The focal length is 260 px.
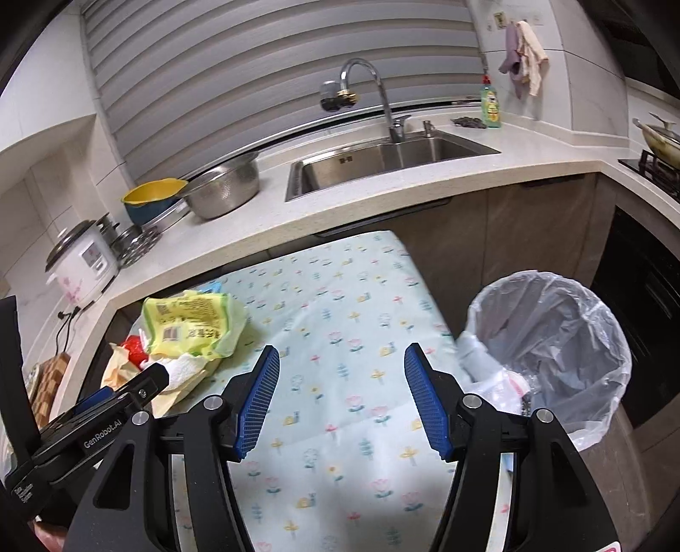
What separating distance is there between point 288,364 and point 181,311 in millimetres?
163

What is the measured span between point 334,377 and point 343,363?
0.021m

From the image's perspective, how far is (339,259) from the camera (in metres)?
0.465

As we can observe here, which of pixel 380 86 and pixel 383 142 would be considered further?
pixel 383 142

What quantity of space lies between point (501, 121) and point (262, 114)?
1024 millimetres

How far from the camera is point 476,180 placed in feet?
1.557

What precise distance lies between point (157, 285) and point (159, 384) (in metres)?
0.504

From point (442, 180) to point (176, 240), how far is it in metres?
0.705

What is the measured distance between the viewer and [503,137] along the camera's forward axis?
2.153 ft

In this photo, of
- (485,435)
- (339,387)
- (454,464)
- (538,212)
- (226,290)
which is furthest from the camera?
(538,212)

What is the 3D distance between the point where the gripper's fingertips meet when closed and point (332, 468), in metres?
0.162

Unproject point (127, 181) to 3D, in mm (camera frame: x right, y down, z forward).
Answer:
(-977, -477, 833)

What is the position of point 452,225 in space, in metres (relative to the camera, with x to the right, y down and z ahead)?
(0.252, -0.139, 0.554)

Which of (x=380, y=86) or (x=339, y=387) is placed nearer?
(x=339, y=387)

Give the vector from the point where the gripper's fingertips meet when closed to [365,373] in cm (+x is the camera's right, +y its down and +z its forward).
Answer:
(2.5, 6.2, 15.7)

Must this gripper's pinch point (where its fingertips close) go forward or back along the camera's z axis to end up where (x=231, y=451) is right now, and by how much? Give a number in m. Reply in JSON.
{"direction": "back", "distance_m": 0.068}

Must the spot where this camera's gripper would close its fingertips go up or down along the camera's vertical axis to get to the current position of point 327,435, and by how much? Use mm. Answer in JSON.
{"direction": "down", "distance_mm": 117}

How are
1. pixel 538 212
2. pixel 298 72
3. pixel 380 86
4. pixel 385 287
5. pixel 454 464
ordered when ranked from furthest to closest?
1. pixel 298 72
2. pixel 380 86
3. pixel 538 212
4. pixel 385 287
5. pixel 454 464

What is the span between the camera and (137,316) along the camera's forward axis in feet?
1.919

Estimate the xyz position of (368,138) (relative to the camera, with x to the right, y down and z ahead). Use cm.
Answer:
(10.4, -57.0, 90.4)

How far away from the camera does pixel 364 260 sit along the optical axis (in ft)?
1.454

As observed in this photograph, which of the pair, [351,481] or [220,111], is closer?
[351,481]

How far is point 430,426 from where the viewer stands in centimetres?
7.9

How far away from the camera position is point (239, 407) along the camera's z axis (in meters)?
0.075

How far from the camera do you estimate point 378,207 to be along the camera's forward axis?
1.617ft

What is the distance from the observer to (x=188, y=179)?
0.927m

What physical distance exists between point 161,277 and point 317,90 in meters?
0.851
